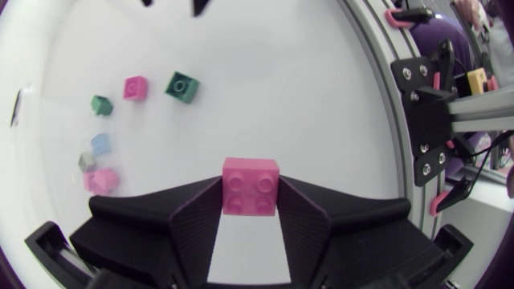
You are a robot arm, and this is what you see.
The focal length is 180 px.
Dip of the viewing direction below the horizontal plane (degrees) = 85
